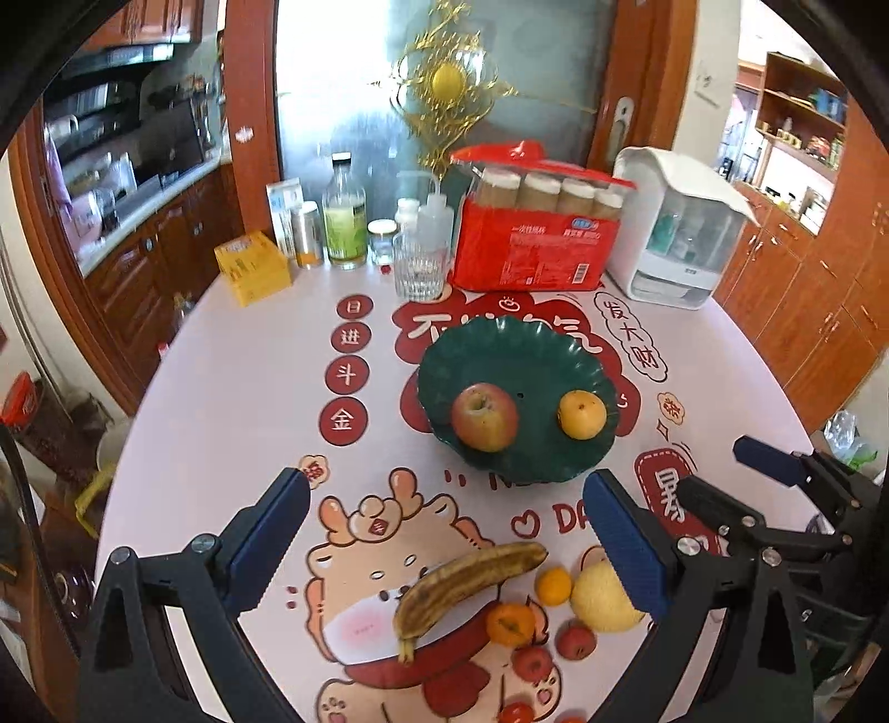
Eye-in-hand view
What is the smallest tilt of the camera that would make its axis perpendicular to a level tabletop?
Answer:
44 degrees
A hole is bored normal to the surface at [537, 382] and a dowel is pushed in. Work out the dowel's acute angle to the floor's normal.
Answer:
0 degrees
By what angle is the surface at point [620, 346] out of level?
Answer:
0 degrees
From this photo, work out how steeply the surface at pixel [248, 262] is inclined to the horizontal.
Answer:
2 degrees
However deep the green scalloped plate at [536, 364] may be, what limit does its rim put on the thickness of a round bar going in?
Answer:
22.1 cm
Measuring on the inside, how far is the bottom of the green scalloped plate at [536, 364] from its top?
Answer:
1.8 cm
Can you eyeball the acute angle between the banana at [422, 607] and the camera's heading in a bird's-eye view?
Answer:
47 degrees
